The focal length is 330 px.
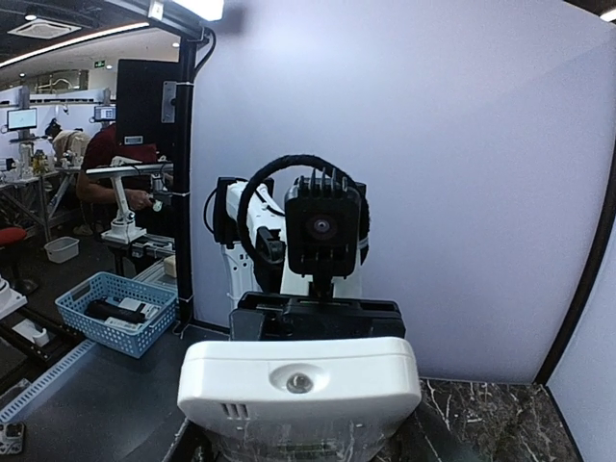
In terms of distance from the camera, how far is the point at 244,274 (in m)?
0.542

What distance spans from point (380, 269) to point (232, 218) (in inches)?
14.01

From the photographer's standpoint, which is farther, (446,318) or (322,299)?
(446,318)

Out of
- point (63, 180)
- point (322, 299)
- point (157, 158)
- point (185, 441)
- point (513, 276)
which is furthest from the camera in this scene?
point (63, 180)

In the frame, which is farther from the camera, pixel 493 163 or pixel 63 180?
pixel 63 180

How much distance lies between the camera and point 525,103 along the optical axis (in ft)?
1.759

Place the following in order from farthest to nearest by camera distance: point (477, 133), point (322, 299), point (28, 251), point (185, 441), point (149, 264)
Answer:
point (28, 251), point (149, 264), point (477, 133), point (322, 299), point (185, 441)

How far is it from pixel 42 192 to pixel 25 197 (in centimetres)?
22.1

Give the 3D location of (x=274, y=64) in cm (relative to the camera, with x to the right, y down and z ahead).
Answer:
(-5.0, -34.5, 61.8)

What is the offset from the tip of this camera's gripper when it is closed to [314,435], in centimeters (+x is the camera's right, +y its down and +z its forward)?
(0.3, -0.2, -2.3)

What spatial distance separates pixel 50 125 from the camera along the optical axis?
2.804 metres

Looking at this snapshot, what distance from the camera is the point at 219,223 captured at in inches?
21.37

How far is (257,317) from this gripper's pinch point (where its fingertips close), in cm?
9.1

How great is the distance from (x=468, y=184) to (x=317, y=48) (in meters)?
0.413

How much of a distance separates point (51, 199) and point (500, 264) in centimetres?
374.9

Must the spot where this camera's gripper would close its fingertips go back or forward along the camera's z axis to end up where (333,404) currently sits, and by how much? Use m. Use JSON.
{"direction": "back", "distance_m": 0.031}

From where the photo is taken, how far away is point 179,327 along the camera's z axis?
2.691 ft

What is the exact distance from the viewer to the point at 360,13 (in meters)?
0.552

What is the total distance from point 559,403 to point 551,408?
0.049 m

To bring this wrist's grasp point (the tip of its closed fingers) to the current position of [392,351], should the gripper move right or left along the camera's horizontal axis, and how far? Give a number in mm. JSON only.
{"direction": "right", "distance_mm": 20}

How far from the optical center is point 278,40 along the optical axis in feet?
1.974

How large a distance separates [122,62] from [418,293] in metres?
0.909

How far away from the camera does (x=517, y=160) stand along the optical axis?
1.891 ft

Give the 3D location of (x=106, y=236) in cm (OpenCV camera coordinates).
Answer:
(-81.3, 1.9, 123.2)

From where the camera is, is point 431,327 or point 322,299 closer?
point 322,299

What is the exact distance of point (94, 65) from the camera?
10.371 feet

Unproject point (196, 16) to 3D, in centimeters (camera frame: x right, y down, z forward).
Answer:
(-20.4, -42.8, 54.1)
